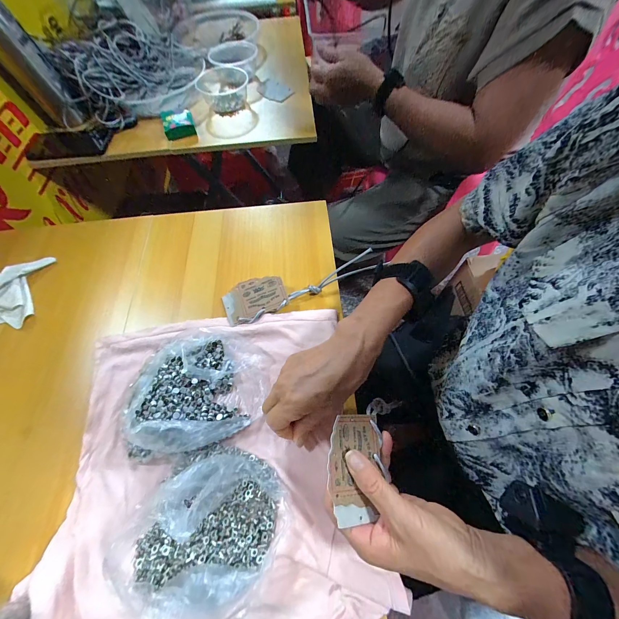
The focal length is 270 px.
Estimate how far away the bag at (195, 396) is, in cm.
31.0
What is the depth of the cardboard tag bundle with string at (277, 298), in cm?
37.2
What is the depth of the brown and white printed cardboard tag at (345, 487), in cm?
24.2
